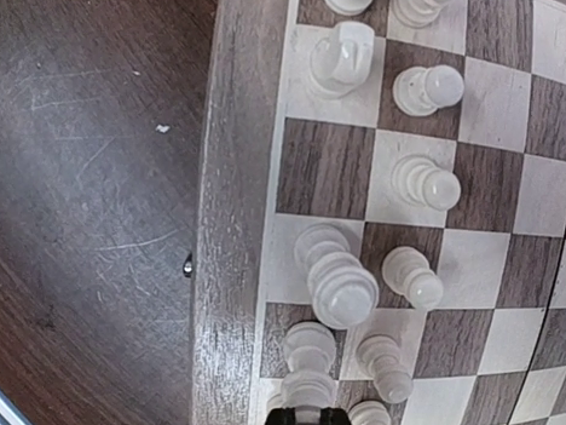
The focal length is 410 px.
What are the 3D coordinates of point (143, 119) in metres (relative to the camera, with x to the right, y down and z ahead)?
(-0.053, -0.035, 0.146)

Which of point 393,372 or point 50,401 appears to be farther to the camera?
point 50,401

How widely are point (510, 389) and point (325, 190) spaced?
125 millimetres

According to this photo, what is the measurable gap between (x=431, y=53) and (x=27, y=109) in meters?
0.155

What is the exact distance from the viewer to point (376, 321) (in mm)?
141

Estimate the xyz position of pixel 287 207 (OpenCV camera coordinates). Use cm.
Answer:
(0.1, -0.2, 13.1)

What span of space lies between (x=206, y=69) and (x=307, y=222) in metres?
0.068

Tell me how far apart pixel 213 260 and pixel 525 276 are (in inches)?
4.70

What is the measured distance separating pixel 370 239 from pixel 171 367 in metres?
0.102

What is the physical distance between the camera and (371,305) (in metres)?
0.089

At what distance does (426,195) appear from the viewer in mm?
109

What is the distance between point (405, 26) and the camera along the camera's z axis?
122 mm

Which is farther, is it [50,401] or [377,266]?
[50,401]

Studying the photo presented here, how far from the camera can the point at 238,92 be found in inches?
4.88

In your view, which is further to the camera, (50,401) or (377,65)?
(50,401)

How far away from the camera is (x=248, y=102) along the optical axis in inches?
4.91

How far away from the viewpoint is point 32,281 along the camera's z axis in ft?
0.506

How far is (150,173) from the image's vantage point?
15.0 cm

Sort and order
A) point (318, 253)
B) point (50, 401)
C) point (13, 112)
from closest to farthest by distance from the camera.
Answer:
point (318, 253) → point (13, 112) → point (50, 401)

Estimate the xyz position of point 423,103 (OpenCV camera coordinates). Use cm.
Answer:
(4.2, -3.3, 11.5)

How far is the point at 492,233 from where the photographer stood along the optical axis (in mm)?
138

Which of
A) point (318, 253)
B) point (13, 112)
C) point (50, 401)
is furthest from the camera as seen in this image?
point (50, 401)

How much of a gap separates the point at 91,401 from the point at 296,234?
0.130m
